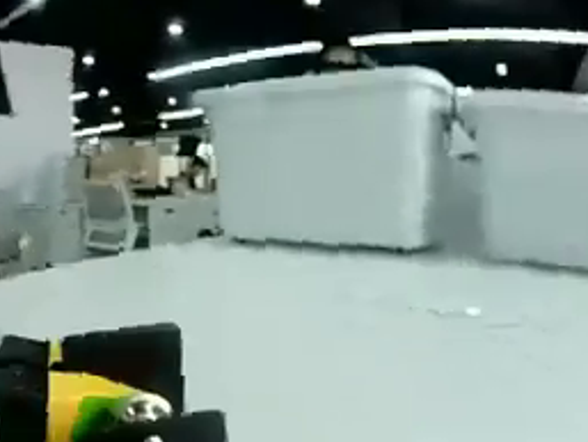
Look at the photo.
In this photo, does pixel <490, 411> lie less than 0.5 meters from the point the shot was taken from? (Y/N)
=> Y.
At what distance from the camera does pixel <108, 214> appear? (in metres)
=> 3.074 meters.
What's the as-the-crow-flies distance from pixel <108, 214> to pixel <1, 282>? (in metres)
=> 2.683 meters.
Camera-to-pixel <401, 401> range? (in metres)
=> 0.225 meters.
quick check: pixel <440, 271> or pixel <78, 328> closer to cam?
=> Pixel <78, 328>.
Distance of pixel <1, 282> from the lens? (in metres)
=> 0.535 meters.
Give an estimate of the distance between pixel <78, 328> and pixel <440, 271>. (in metres)
=> 0.429 meters.
